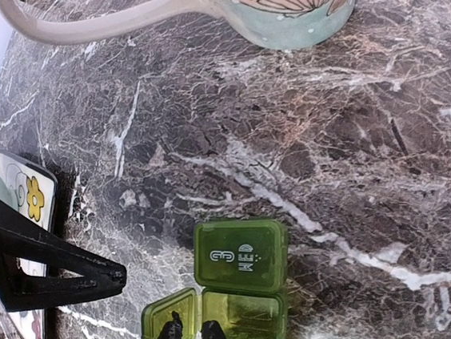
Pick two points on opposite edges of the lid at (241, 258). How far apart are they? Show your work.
Real span ≈ 2.9 cm
Opposite edges: (241, 220), (241, 292)
Span in pixels = 292 - 220 = 72 px
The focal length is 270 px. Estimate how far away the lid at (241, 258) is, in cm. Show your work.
Depth = focal length · real span / span in pixels = 270 · 2.9 / 72 = 10.9 cm
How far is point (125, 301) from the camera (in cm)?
17.9
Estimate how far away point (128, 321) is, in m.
0.18
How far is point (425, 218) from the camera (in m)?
0.08
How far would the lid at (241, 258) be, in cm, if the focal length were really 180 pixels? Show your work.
Depth = focal length · real span / span in pixels = 180 · 2.9 / 72 = 7.2 cm
